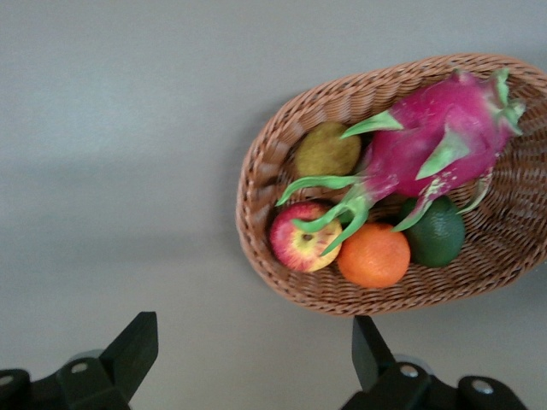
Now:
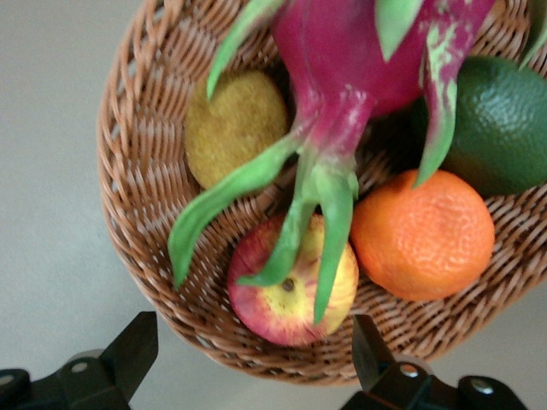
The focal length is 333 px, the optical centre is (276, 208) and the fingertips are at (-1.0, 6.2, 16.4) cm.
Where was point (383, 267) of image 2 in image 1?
[353, 256]
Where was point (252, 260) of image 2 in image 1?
[301, 215]
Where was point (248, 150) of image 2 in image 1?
[332, 168]
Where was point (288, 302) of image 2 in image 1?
[301, 245]
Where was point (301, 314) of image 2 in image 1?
[304, 254]
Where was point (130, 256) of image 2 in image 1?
[246, 175]
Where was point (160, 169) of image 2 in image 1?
[282, 144]
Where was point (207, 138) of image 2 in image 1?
[319, 150]
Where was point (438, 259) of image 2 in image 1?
[378, 267]
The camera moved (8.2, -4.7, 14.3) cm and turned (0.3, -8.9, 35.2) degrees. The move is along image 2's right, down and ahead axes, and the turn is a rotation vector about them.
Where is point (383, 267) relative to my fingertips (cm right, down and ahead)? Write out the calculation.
Match in image 1: (353, 256)
Lens distortion: small
With the camera's turn undone = (353, 256) rotated by (-0.3, 8.9, -35.2) degrees = (422, 188)
Shift in y = 188 − 267 = -79 px
Pixels from centre = 188 − 208 = -20 px
Depth = (focal length × move down − pixels from centre × move ahead) / shift = (333 × (-4.7) − (-20) × 14.3) / (-79) = (-1565.1 − (-286)) / (-79) = -1279.1 / (-79) = 16.2 cm
Right of the camera = (x − centre x) × depth / focal length = (383 − 276) × 16.2 / 333 = 5.2 cm
Down from the camera = (y − centre y) × depth / focal length = (267 − 208) × 16.2 / 333 = 2.9 cm
From the fingertips = (right, down, depth) − fingertips = (5.2, 2.9, 16.2) − (-1.0, 6.2, 16.4) = (6.2, -3.3, -0.2) cm
If I closed now, would that point be between the fingertips? no
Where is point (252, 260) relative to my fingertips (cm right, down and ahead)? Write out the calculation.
Match in image 1: (301, 215)
Lens distortion: small
With the camera's turn undone = (301, 215) rotated by (-0.3, 8.9, -35.2) degrees = (351, 185)
Shift in x = 351 − 252 = 99 px
Pixels from centre = 351 − 276 = 75 px
Depth = (focal length × move right − pixels from centre × move ahead) / shift = (333 × 8.2 − 75 × 14.3) / 99 = (2730.6 − 1072.5) / 99 = 1658.1 / 99 = 16.7 cm
Right of the camera = (x − centre x) × depth / focal length = (252 − 276) × 16.7 / 333 = -1.2 cm
Down from the camera = (y − centre y) × depth / focal length = (260 − 208) × 16.7 / 333 = 2.6 cm
From the fingertips = (right, down, depth) − fingertips = (-1.2, 2.6, 16.7) − (-1.0, 6.2, 16.4) = (-0.2, -3.6, 0.3) cm
If I closed now, would that point be between the fingertips? no
